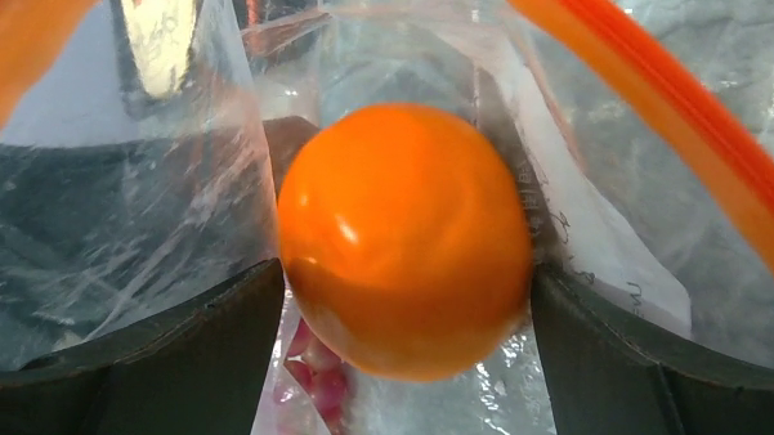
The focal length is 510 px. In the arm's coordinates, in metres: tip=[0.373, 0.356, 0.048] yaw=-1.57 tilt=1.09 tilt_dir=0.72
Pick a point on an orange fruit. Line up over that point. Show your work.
Orange fruit: at (407, 254)
Where the gripper would land: (404, 276)
Gap right in the image ~ 0.019 m
Gap up in the image ~ 0.012 m
Image right, in the arm's axes = (cos(yaw), sin(yaw)) = (cos(-1.57), sin(-1.57)) = (0.001, -1.000)
Image up, in the arm's axes = (-sin(yaw), cos(yaw)) = (1.000, 0.001)
Move = gap right * image right + gap up * image up = 0.019 * (0.001, -1.000) + 0.012 * (1.000, 0.001) = (0.012, -0.019) m
Goal = tip + move = (0.373, 0.356) + (0.012, -0.019) = (0.385, 0.337) m
Distance to move = sqrt(0.012**2 + (-0.019)**2) = 0.022 m
Lined up before moving (within 0.02 m)? 0.022 >= 0.02, so no
